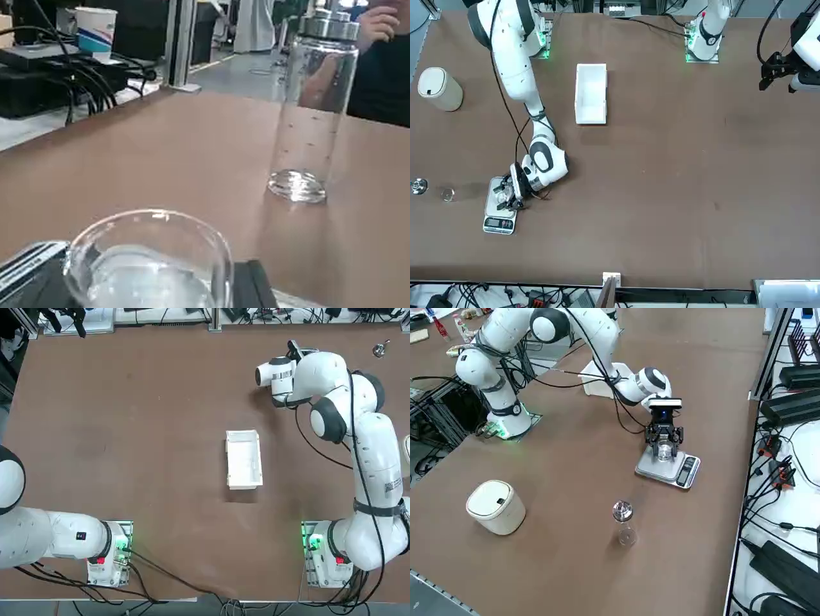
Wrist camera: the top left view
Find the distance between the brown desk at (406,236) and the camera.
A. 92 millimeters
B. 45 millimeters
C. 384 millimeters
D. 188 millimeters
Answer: C. 384 millimeters
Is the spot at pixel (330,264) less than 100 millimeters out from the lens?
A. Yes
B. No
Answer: B. No
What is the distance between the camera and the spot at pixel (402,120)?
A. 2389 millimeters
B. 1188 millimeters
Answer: B. 1188 millimeters
